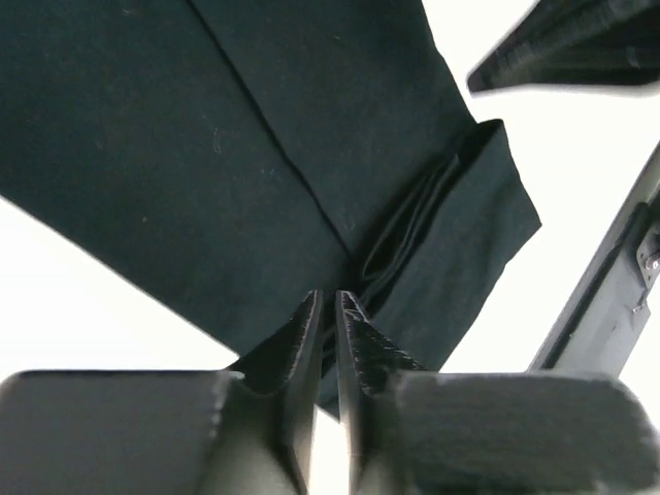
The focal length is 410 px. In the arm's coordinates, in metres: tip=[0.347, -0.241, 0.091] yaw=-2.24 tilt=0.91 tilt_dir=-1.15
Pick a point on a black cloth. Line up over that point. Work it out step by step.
Black cloth: at (228, 149)
Going straight down, the gripper lands at: (256, 276)
Offset right in the image ≈ -0.014 m
Offset up in the image ≈ 0.064 m
Image right, in the arm's axes = (cos(yaw), sin(yaw)) = (cos(-2.24), sin(-2.24)) = (-0.620, -0.784)
Image up, in the arm's axes = (-sin(yaw), cos(yaw)) = (0.784, -0.620)
Move = offset right * image right + offset up * image up = -0.014 * (-0.620, -0.784) + 0.064 * (0.784, -0.620) = (0.059, -0.029) m
Goal = tip + move = (0.347, -0.241) + (0.059, -0.029) = (0.406, -0.270) m
Distance to move = sqrt(0.059^2 + (-0.029)^2) = 0.066 m
Lined up before moving (within 0.02 m)? 0.066 >= 0.02, so no
